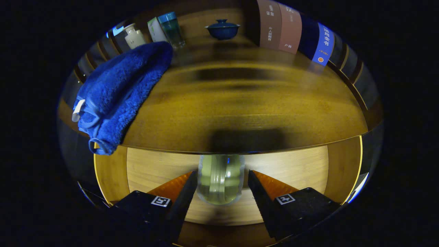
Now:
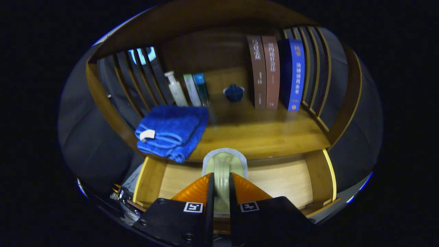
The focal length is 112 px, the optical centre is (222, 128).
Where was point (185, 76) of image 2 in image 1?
[149, 22]
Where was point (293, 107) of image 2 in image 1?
[320, 59]
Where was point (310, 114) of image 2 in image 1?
[341, 77]
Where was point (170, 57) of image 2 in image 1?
out of view
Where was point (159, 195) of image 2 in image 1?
[129, 187]
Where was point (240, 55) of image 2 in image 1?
out of view
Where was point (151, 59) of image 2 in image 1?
out of view
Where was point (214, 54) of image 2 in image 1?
out of view
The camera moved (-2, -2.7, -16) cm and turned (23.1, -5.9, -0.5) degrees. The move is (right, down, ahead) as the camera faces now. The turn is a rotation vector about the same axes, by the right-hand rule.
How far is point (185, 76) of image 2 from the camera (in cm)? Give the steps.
Same point in image 1: (149, 22)
Lens distortion: too large to triangulate
Estimated depth ≈ 34.6 cm
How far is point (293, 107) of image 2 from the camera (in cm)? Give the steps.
Same point in image 1: (320, 59)
Lens distortion: too large to triangulate
Estimated depth ≈ 29.8 cm
